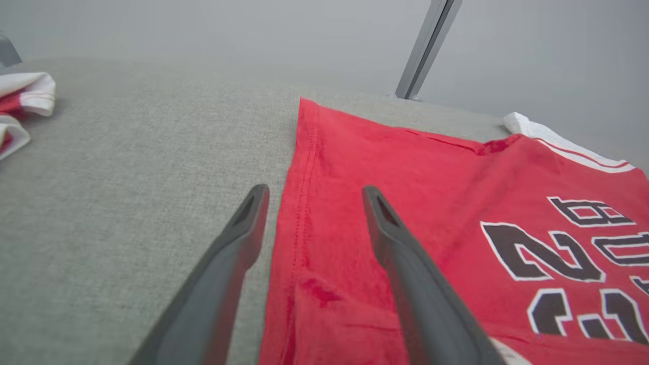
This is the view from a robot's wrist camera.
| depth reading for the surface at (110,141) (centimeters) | 17.9 |
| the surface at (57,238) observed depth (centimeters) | 12.3 |
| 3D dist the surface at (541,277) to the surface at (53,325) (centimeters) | 25.4 |
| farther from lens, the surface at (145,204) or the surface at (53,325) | surface at (145,204) |
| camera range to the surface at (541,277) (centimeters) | 14.6 |
